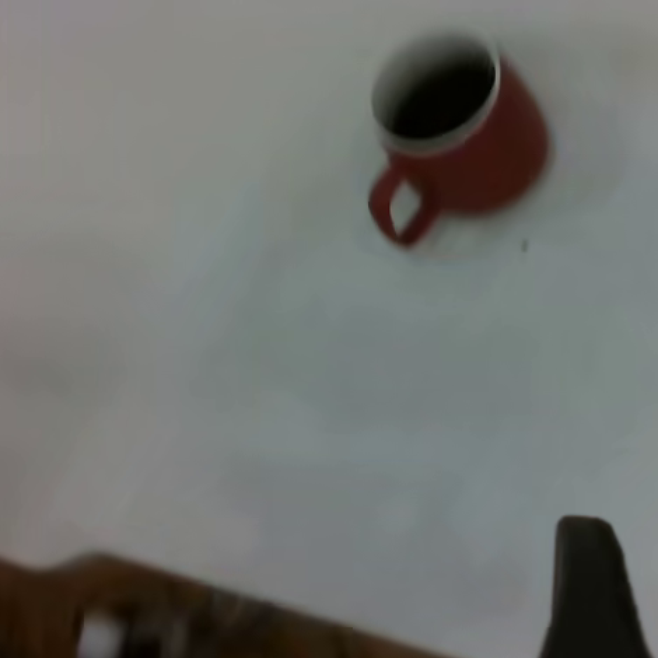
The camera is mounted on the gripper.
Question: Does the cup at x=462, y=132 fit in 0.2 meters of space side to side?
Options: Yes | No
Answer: Yes

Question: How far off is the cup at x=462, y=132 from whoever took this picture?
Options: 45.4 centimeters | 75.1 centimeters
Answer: 45.4 centimeters

